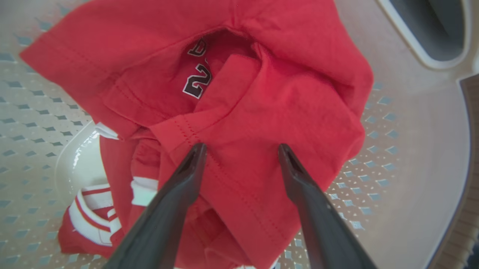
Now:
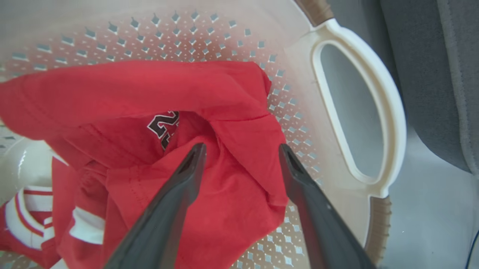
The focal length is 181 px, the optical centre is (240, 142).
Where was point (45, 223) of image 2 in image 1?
[109, 216]
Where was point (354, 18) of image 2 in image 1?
out of view
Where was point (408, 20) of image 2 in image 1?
out of view
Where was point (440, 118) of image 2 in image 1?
out of view
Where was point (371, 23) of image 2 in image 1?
out of view
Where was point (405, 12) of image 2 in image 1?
out of view
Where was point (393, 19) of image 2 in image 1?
out of view
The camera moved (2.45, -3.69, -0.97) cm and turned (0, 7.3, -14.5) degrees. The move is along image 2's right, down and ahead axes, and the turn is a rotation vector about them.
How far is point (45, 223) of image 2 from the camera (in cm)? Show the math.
In image 1: (109, 216)
Lens distortion: too large to triangulate
Depth by eye ~ 13.7 cm
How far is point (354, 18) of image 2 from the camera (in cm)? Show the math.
In image 1: out of view, so can't triangulate
Depth by eye ~ 27.8 cm
